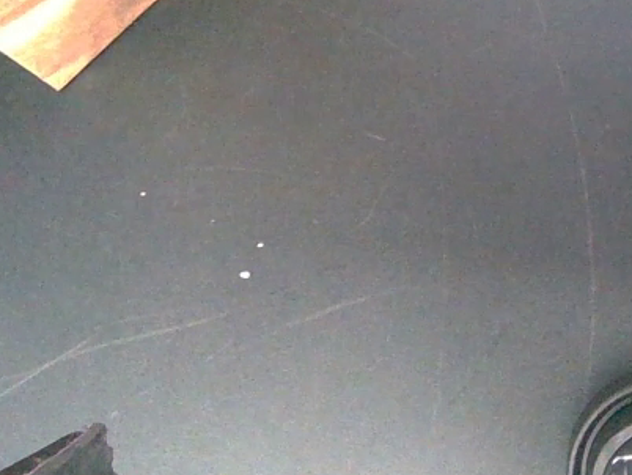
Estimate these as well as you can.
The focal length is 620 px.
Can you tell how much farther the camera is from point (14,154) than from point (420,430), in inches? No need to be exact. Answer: 4
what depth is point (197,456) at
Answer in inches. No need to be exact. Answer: 12
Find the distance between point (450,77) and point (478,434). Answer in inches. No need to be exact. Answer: 7
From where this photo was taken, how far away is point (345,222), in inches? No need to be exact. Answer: 13
